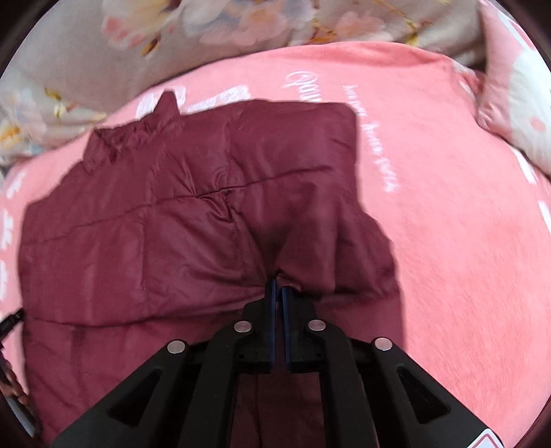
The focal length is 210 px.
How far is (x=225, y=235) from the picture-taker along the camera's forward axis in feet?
0.419

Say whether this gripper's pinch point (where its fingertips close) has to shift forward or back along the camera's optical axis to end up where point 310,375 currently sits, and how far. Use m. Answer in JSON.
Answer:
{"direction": "back", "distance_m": 0.035}

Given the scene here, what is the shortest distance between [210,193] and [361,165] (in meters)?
0.131

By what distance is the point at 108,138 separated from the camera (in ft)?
0.736

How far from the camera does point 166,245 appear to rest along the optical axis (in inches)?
4.92

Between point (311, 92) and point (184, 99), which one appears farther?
point (184, 99)

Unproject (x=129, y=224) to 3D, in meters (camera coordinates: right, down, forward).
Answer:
(-0.113, -0.006, 0.135)

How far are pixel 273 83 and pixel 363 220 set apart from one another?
0.259m

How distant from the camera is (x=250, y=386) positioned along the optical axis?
9.5 centimetres

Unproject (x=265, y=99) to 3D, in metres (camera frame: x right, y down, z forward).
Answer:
(-0.015, -0.174, 0.241)

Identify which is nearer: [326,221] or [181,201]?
[326,221]

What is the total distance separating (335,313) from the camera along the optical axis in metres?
0.110

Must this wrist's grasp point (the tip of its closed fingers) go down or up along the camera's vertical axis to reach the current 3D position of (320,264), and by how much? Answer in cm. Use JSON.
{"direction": "up", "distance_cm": 2.0}

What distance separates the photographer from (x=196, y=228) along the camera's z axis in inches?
5.06

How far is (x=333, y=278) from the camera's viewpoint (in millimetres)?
110

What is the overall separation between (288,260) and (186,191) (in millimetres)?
86

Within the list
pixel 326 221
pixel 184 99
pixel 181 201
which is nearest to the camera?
pixel 326 221

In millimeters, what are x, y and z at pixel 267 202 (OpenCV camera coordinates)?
(-6, -17, 127)

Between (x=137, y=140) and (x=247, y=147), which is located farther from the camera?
(x=137, y=140)

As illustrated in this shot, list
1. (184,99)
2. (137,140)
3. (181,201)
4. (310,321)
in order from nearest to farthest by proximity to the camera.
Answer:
(310,321)
(181,201)
(137,140)
(184,99)

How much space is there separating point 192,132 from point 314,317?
0.566 feet

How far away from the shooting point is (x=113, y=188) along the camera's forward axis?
158 mm

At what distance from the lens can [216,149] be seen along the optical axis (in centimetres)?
14.5

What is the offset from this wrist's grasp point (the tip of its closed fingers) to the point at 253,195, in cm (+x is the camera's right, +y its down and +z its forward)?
(-1.6, -5.9, 0.1)

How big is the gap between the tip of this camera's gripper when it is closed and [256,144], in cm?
9.7

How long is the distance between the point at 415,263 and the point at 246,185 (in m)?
0.130

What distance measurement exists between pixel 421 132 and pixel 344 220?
18.9 centimetres
